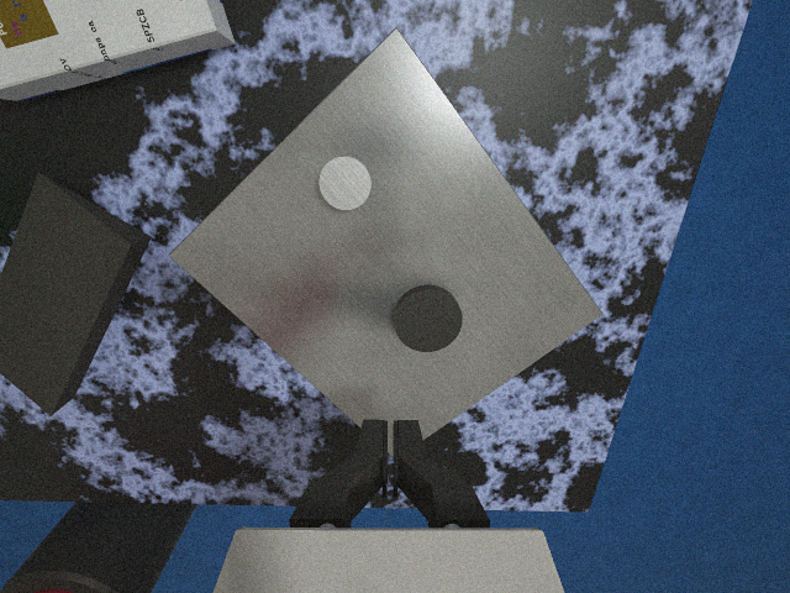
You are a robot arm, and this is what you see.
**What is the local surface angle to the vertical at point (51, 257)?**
72°

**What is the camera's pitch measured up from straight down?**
21°

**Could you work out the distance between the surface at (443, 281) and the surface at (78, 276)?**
18.1 cm

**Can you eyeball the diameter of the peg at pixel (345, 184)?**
2.2 cm

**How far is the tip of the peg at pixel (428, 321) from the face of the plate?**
0.7 cm

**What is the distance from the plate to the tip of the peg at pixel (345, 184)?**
0.9 cm

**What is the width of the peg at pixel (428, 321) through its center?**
3.5 cm

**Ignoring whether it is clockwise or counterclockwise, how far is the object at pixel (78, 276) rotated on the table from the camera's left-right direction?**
56°

